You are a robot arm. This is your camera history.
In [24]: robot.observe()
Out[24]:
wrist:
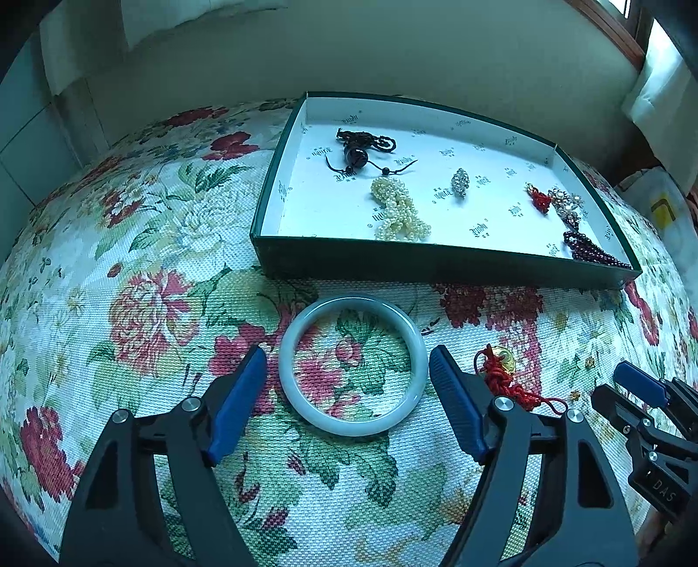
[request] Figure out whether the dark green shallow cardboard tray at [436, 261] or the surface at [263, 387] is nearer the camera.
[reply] the surface at [263, 387]
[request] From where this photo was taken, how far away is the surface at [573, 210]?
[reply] 7.8 in
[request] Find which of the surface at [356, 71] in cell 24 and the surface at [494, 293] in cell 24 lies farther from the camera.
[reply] the surface at [356, 71] in cell 24
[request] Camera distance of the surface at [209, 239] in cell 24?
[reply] 6.3 in
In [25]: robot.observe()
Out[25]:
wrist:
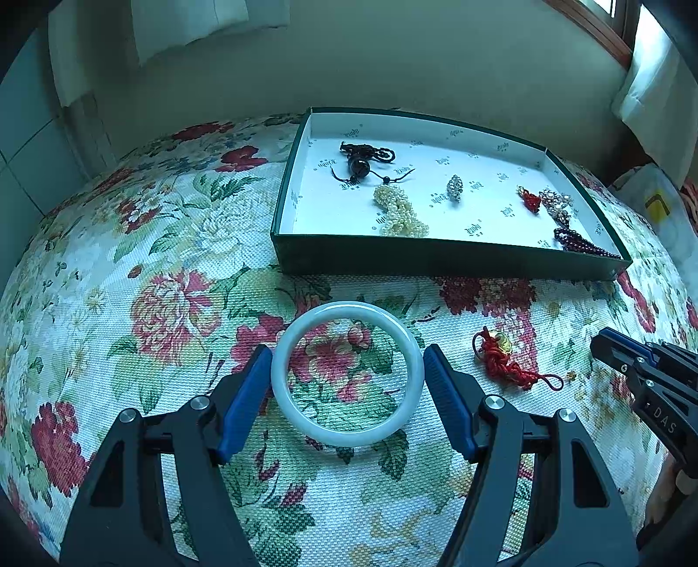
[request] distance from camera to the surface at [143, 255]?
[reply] 6.7 in
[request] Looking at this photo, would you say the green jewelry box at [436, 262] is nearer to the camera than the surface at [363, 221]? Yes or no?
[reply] yes
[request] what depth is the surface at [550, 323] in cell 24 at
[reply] 5.7 in
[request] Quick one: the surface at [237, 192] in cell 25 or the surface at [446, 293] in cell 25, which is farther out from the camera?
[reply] the surface at [237, 192] in cell 25
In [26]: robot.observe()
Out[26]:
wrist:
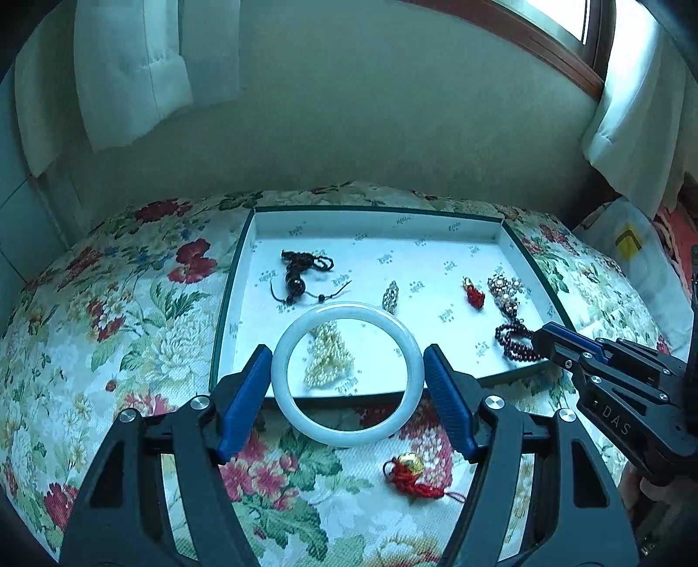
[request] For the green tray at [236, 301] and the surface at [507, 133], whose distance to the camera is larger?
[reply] the surface at [507, 133]
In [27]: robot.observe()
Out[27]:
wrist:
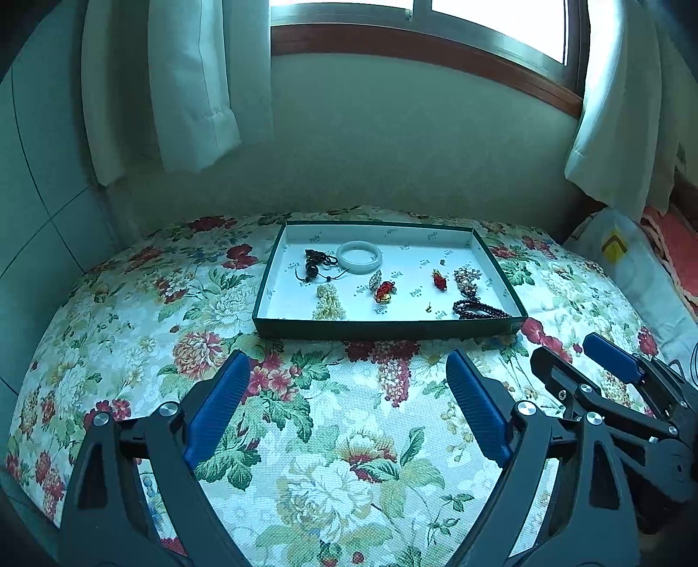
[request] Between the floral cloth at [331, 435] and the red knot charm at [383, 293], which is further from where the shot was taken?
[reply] the red knot charm
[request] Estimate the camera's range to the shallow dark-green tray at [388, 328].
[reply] 11.1 in
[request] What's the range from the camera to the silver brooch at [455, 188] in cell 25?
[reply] 8.6 in
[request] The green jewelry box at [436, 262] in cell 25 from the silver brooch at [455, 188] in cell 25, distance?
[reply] 4.1 in
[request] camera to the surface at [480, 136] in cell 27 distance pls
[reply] 20.1 in
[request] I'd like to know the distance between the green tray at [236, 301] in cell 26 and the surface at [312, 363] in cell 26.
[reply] 3.5 in
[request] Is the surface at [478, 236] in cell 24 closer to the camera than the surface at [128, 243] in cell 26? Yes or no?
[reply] yes
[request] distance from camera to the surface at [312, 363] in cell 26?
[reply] 7.6 in
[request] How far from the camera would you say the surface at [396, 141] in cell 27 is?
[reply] 20.3 in
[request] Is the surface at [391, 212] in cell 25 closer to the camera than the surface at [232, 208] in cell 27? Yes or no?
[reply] yes
